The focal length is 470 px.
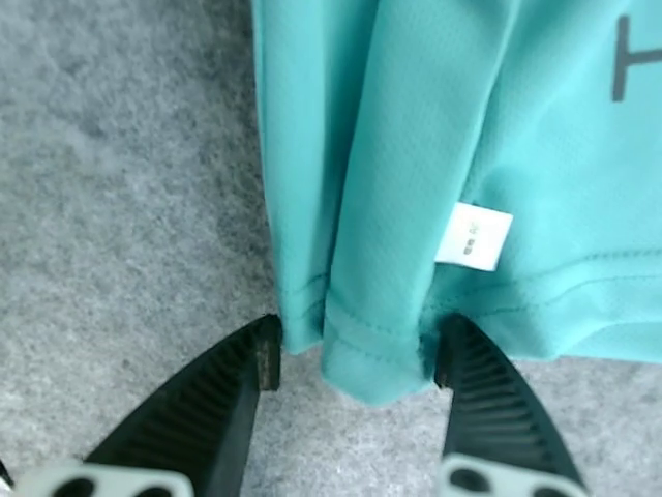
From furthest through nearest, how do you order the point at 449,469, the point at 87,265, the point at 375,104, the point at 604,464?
the point at 604,464, the point at 87,265, the point at 375,104, the point at 449,469

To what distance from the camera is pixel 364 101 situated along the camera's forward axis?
0.339 ft

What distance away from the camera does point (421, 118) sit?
99mm

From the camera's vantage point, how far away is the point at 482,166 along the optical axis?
109 millimetres

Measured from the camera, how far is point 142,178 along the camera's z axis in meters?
0.119

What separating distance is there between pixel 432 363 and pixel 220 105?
84 millimetres

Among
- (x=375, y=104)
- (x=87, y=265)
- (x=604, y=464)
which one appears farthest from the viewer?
(x=604, y=464)

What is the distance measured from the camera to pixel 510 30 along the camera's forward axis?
9.8 cm

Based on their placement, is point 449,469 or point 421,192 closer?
point 449,469

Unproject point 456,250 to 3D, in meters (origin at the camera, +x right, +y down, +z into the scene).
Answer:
(0.033, 0.002, 0.115)

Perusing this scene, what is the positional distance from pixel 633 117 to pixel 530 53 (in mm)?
29

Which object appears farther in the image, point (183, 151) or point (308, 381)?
point (308, 381)

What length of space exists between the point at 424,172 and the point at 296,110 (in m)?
0.032

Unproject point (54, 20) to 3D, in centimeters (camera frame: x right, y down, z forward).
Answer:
(-6.1, -5.1, 10.7)

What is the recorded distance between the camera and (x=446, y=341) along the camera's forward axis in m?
0.113

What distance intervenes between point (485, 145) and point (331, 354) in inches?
2.48

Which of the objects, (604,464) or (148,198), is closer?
(148,198)

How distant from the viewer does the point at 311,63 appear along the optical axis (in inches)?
4.03

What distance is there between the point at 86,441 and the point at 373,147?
0.408ft

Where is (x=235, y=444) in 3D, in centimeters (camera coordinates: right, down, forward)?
(-1.7, 3.9, 9.1)

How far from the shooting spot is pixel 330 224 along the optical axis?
11.8 centimetres

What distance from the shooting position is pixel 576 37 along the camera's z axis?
0.333 ft

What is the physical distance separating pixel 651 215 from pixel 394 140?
0.067m
